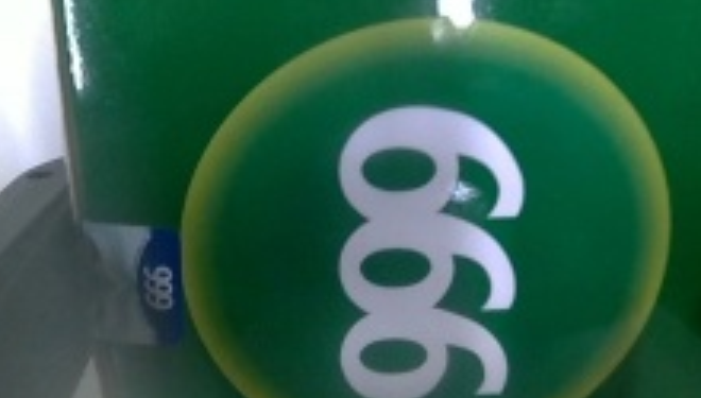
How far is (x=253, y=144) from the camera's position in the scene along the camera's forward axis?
71mm

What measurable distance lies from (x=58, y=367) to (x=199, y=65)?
3.9cm

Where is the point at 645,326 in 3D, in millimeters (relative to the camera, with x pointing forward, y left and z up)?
(80, -33, -14)

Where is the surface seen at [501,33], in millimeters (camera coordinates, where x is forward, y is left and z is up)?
(66, -15, 16)

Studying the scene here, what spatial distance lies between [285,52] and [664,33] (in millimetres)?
37

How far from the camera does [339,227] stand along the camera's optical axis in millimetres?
73

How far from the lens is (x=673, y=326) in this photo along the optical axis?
0.267 ft

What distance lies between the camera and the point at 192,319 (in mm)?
79

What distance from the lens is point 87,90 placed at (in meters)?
0.07

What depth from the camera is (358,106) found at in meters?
0.07

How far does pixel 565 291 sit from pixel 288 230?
0.101 ft

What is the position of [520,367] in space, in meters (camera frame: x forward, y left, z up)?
(0.080, -0.019, -0.019)

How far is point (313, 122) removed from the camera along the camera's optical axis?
0.07m

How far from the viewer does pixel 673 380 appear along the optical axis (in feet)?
0.28

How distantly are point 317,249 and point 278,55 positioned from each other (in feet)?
0.07

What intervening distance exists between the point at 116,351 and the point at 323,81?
0.135ft

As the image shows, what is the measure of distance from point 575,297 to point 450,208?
1.8cm

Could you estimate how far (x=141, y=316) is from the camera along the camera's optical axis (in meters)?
0.08
